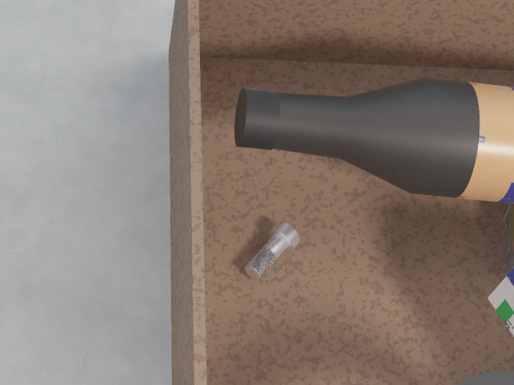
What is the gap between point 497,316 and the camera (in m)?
0.93

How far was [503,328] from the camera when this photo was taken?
3.027 feet

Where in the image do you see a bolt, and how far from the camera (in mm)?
(273, 249), 918 mm

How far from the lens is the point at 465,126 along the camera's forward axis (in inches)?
34.37

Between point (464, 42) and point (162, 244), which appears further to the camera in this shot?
point (464, 42)

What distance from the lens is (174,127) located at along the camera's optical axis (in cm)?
92.8

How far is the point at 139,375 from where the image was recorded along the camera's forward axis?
2.908 ft

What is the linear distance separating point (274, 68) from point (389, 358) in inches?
7.48

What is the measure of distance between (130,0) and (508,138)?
0.841ft

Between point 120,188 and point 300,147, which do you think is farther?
point 120,188

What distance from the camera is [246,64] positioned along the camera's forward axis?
995 millimetres

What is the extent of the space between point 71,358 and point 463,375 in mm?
202

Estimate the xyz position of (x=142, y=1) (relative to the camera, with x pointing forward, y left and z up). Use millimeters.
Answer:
(1015, 66, 111)

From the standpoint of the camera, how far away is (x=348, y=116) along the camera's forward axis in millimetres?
876

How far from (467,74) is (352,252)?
0.469 ft

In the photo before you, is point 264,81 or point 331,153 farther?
point 264,81

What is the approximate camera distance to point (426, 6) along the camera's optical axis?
0.96 metres

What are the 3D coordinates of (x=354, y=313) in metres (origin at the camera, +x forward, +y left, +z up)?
(0.917, -0.051, -0.063)
